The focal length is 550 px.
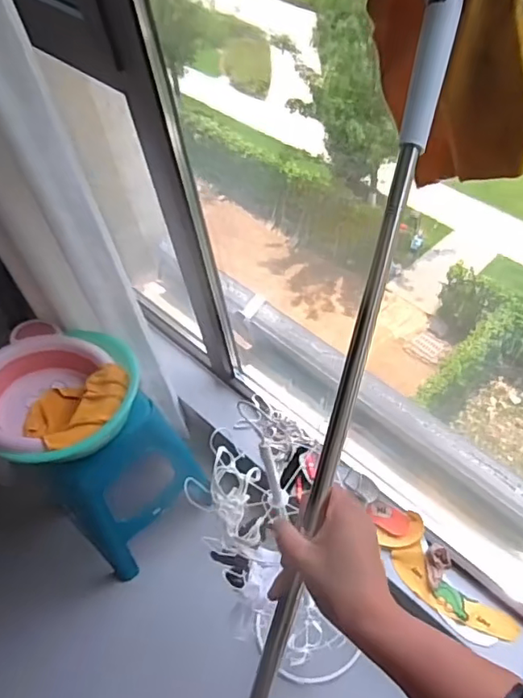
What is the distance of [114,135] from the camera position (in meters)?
1.613

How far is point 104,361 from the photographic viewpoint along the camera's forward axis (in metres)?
1.328

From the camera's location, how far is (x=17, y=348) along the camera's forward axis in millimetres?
1267

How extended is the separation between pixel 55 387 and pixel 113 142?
0.732 meters

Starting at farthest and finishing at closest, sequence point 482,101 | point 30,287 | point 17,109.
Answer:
point 30,287, point 17,109, point 482,101

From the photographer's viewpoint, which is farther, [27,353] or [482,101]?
[27,353]

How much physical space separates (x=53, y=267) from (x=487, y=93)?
0.922 m

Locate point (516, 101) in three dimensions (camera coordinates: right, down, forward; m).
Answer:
(0.260, -0.249, 0.538)

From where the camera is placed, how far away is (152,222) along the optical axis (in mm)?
1855

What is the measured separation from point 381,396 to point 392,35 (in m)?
0.988

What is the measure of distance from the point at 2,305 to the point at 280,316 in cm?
72.7

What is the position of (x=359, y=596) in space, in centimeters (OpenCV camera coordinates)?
(8.0, 19.9, 42.4)

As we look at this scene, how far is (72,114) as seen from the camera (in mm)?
1529

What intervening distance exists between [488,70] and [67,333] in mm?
1030

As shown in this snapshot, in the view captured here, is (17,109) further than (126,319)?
No

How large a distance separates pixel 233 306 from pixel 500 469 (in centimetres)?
88.2

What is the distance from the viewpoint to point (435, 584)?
1194mm

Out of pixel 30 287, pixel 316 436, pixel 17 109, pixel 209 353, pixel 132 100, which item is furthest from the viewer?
pixel 209 353

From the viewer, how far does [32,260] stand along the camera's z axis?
1.199 metres

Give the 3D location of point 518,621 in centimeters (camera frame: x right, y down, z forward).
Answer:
(56.0, 59.3, 109.5)

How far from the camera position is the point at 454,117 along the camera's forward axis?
0.590 metres

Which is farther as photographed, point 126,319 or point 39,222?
point 126,319

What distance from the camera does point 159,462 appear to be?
1.339 metres
